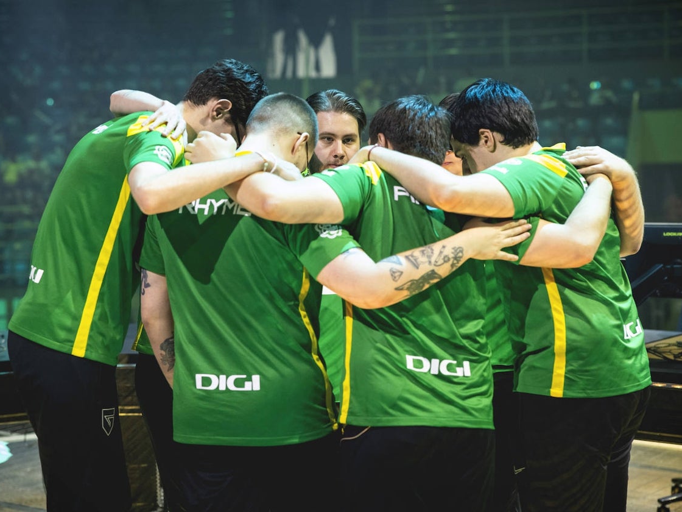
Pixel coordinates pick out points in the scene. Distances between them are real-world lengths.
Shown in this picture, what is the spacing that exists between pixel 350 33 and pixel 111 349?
10725 mm

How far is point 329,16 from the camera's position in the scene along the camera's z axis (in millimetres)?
12117

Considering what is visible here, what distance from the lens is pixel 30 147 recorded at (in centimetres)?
1256

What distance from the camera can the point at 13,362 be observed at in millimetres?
2271

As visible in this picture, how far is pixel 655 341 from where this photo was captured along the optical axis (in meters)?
4.01

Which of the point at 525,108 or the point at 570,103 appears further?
the point at 570,103

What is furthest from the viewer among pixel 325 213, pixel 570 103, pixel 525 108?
pixel 570 103

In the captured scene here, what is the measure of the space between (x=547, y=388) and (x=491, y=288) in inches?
17.6

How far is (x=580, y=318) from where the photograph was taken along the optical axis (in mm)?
2026

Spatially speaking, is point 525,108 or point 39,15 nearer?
point 525,108

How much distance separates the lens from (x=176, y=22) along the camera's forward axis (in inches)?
509

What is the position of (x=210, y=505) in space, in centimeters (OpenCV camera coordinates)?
(-34, 65, 185)

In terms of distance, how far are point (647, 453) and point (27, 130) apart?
37.5 ft

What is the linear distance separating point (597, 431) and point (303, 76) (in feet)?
35.5

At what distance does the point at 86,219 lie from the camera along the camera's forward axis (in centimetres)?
224

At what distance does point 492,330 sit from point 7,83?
12.7 meters

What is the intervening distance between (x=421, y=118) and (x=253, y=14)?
37.3ft

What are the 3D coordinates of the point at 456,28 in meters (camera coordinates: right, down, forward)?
(1.95, -3.85, 12.08)

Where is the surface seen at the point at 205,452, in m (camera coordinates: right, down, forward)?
(-0.36, 0.52, 1.87)

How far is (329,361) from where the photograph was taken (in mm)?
2326

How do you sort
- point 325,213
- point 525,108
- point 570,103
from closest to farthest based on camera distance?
point 325,213 < point 525,108 < point 570,103

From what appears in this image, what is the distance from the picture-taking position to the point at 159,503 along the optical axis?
12.1ft

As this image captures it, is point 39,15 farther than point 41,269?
Yes
